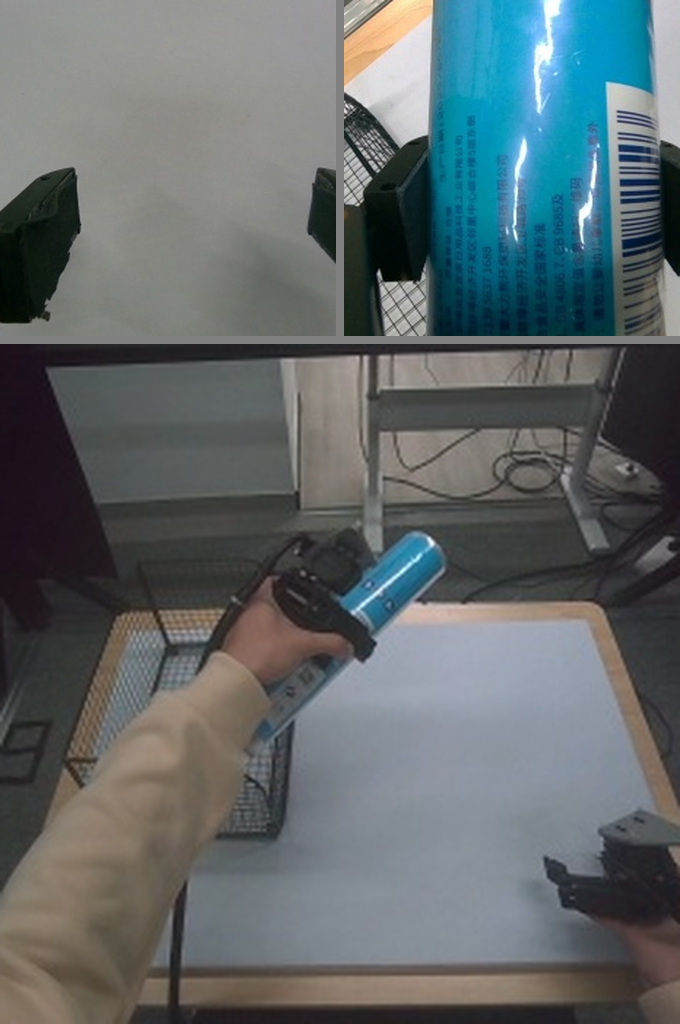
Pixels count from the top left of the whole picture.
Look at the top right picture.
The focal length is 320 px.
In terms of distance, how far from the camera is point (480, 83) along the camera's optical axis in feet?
0.236

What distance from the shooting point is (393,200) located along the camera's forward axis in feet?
0.240

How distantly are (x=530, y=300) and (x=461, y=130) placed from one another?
0.130ft

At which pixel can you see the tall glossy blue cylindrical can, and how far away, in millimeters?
(538, 166), 67 millimeters

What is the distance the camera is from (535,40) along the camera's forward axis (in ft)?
0.226

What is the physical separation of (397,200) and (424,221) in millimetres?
15

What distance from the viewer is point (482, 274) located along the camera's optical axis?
0.068 m

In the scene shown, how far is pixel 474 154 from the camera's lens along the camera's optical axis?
0.071 m

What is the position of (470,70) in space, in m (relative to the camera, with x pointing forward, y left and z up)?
(0.073, 0.010, 0.023)

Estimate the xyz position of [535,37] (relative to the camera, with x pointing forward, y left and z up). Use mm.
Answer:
(69, -5, 29)

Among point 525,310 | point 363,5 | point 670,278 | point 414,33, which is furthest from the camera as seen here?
point 363,5

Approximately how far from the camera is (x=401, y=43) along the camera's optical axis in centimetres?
33.7

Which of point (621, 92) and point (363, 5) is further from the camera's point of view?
point (363, 5)

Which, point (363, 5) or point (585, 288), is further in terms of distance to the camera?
point (363, 5)

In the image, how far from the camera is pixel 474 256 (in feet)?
0.226

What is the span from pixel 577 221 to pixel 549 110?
0.080 feet

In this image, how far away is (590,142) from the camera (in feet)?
0.224

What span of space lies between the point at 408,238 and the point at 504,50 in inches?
1.97
